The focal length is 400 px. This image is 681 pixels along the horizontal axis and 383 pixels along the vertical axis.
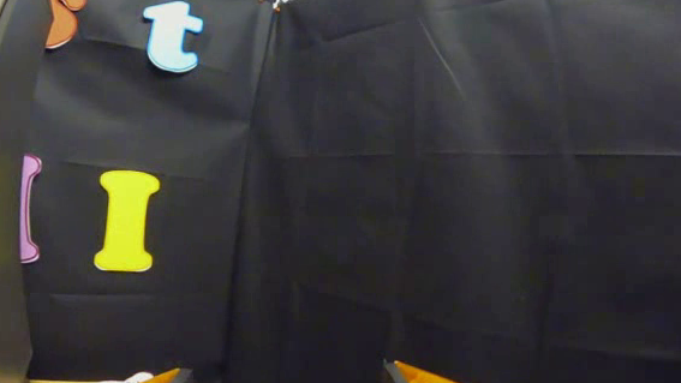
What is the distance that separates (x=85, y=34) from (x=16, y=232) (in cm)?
62.9

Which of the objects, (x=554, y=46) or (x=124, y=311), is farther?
(x=124, y=311)

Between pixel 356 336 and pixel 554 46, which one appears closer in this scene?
pixel 554 46

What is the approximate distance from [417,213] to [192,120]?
0.703m

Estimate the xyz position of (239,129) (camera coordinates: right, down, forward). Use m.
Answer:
(-0.310, -0.222, 1.148)

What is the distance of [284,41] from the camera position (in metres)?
1.143

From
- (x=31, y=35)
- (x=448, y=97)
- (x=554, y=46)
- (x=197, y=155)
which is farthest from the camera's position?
(x=197, y=155)

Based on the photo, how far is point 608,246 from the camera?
1.619 ft

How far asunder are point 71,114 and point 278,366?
3.181 ft

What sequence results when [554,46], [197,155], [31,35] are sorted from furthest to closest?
1. [197,155]
2. [554,46]
3. [31,35]

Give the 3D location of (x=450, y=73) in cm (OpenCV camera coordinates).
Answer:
(22.9, -26.6, 72.2)

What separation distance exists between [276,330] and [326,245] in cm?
34.6

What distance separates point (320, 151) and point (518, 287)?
0.602 m

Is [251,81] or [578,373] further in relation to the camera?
[251,81]

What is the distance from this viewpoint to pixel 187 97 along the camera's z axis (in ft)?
3.346

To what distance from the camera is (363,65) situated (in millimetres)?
893

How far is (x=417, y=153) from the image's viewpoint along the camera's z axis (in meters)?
0.768

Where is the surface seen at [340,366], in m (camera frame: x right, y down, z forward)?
(0.013, 0.477, 0.839)

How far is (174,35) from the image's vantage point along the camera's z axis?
0.960 m

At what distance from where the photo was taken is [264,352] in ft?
3.440

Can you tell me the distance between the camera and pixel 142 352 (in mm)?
921

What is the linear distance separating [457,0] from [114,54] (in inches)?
34.27

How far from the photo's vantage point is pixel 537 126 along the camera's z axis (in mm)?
596
